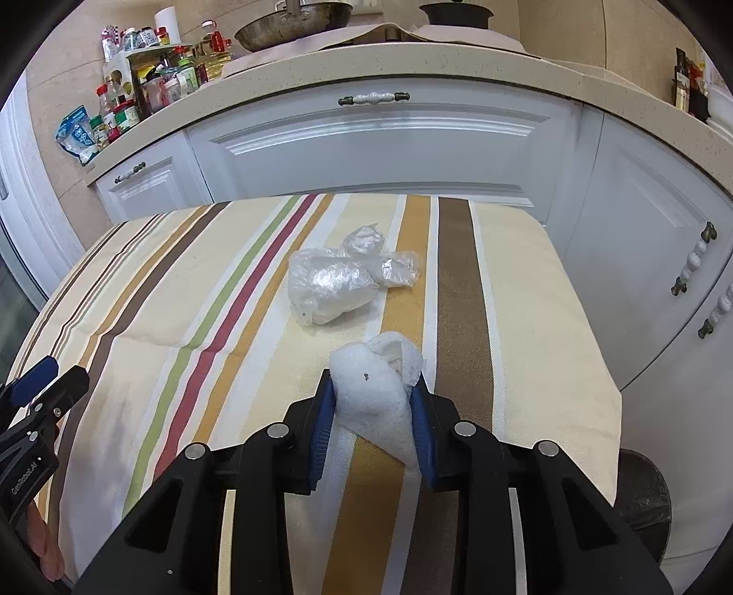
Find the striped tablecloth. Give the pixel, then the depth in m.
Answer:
[183,293], 0.202 m

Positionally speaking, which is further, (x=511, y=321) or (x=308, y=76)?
(x=308, y=76)

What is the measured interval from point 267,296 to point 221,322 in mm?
38

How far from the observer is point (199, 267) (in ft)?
0.736

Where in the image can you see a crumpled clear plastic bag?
(339, 279)

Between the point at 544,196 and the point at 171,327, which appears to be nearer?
the point at 171,327

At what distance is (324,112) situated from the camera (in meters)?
0.403

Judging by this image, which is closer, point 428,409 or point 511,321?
point 428,409

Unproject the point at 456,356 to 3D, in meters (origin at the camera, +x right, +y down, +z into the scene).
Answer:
(0.045, 0.026, 0.141)

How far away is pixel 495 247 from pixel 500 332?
0.083 m

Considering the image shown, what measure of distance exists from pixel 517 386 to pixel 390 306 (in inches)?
3.41

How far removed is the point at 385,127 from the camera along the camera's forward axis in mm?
424

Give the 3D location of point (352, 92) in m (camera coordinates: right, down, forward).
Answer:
(-0.031, -0.365, 0.372)

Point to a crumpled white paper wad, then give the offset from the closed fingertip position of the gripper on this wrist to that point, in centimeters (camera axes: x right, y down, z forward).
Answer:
[374,389], offset (0.0, -0.6, -2.7)

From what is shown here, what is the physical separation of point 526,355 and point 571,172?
1.798ft

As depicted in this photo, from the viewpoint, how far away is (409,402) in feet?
0.346

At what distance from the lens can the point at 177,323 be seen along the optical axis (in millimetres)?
179

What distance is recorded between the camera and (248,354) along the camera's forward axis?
0.509 ft

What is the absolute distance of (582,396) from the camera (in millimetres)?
114

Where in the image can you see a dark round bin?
(646, 499)

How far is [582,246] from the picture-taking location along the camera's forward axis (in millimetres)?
457
